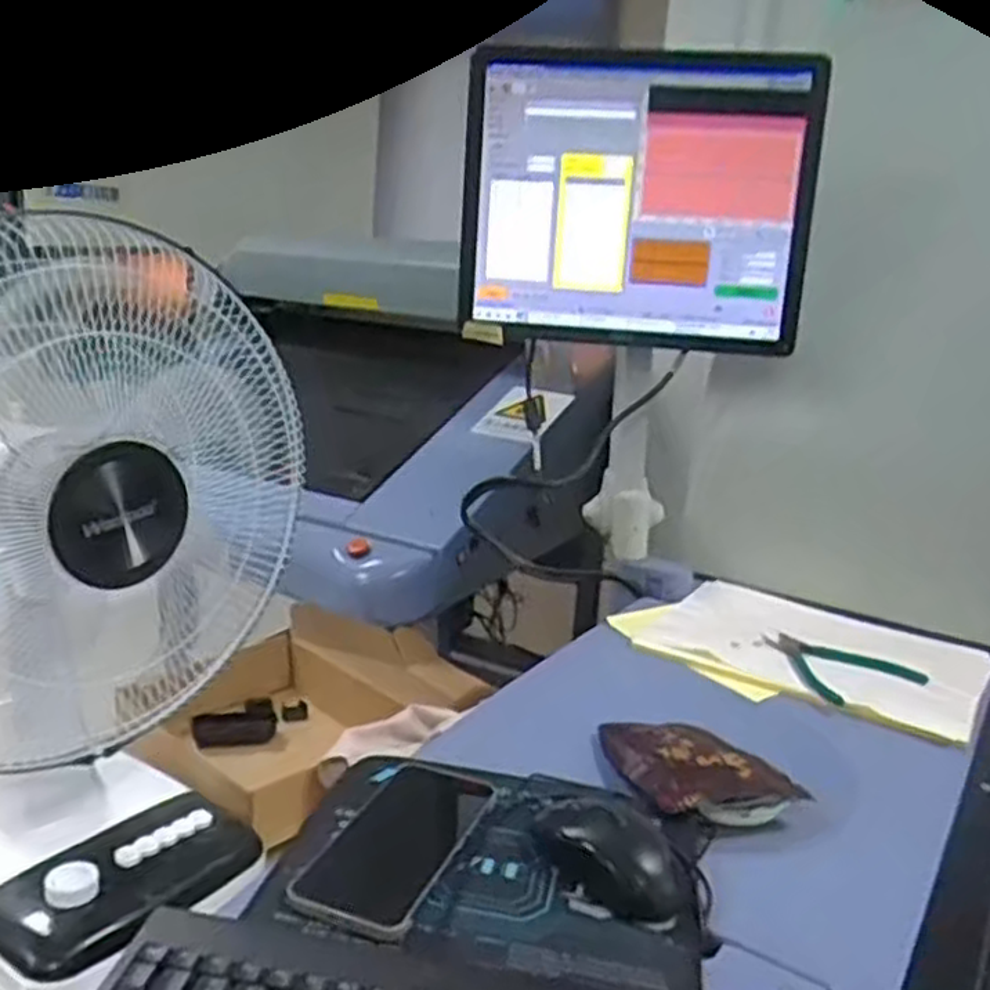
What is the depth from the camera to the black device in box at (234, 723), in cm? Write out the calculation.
Edges: (191, 735), (277, 718)
Physical size across the line of sight ~ 11.8 cm
Size in the image = sqrt((277 - 191)**2 + (735 - 718)**2) = 88 px
Focal length ~ 930 px
Depth = focal length * physical size / size in the image = 930 * 11.8 / 88 = 124.7 cm
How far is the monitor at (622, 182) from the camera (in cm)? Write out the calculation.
Edges: (463, 200), (813, 200)
Physical size across the line of sight ~ 37.2 cm
Size in the image = 813 - 463 = 350 px
Depth = focal length * physical size / size in the image = 930 * 37.2 / 350 = 98.8 cm
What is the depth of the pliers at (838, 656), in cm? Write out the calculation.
Edges: (761, 641), (928, 684)
Physical size across the line of sight ~ 16.8 cm
Size in the image = sqrt((928 - 761)**2 + (684 - 641)**2) = 172 px
Depth = focal length * physical size / size in the image = 930 * 16.8 / 172 = 90.8 cm
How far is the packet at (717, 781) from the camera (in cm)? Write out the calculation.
Edges: (603, 755), (810, 796)
Physical size across the line of sight ~ 16.9 cm
Size in the image = sqrt((810 - 603)**2 + (796 - 755)**2) = 211 px
Depth = focal length * physical size / size in the image = 930 * 16.9 / 211 = 74.5 cm
